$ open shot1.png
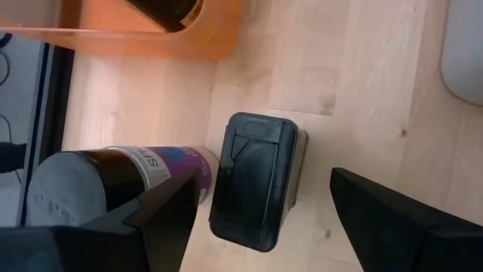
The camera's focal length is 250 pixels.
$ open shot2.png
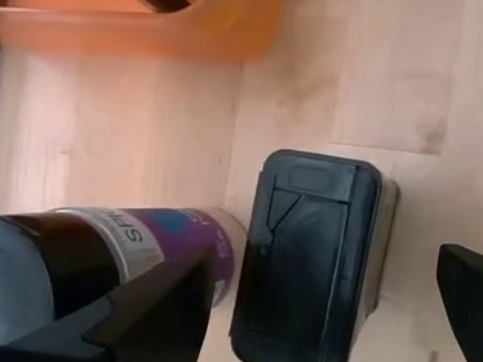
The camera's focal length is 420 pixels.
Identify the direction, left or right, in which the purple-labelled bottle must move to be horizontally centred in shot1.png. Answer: right
